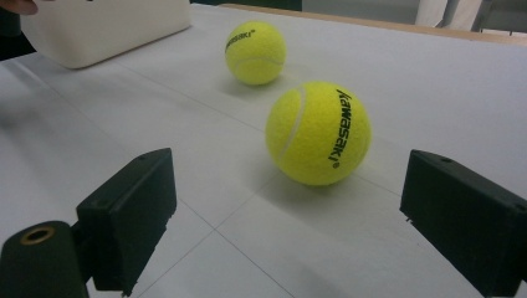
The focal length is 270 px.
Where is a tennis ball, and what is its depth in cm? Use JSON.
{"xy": [317, 128], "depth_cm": 14.9}
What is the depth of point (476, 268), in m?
0.07
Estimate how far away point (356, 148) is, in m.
0.15
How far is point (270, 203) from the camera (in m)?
0.18
